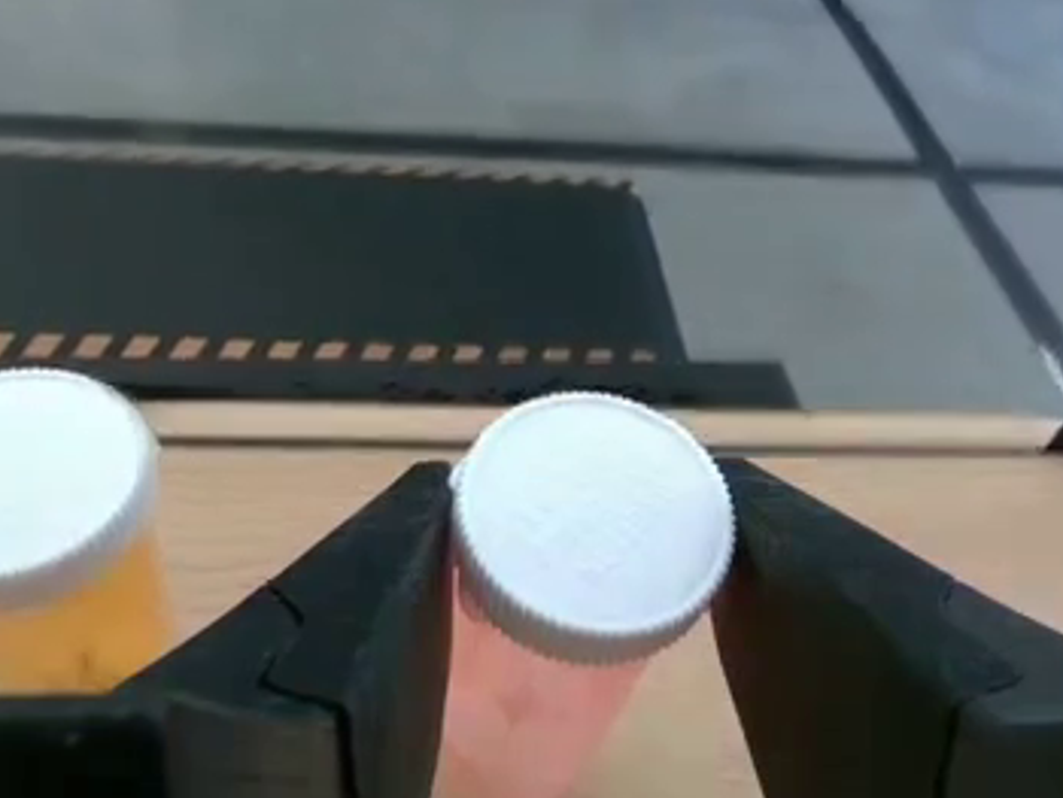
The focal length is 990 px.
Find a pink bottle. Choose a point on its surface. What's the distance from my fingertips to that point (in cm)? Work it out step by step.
Where the fingertips would meet: at (578, 506), depth ≈ 11.0 cm
Pink bottle: at (593, 508), depth ≈ 9.1 cm
Forward = object depth - fingertip depth = 9.1 - 11.0 = -1.9 cm
Right of the fingertips ≈ 0.0 cm
Down from the fingertips ≈ -0.3 cm
Straight-line distance = √(forward² + right² + down²) = √((-1.9)² + 0.0² + (-0.3)²) = 1.9 cm
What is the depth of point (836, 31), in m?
2.361
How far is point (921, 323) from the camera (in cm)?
164.8
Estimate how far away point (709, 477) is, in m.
0.094
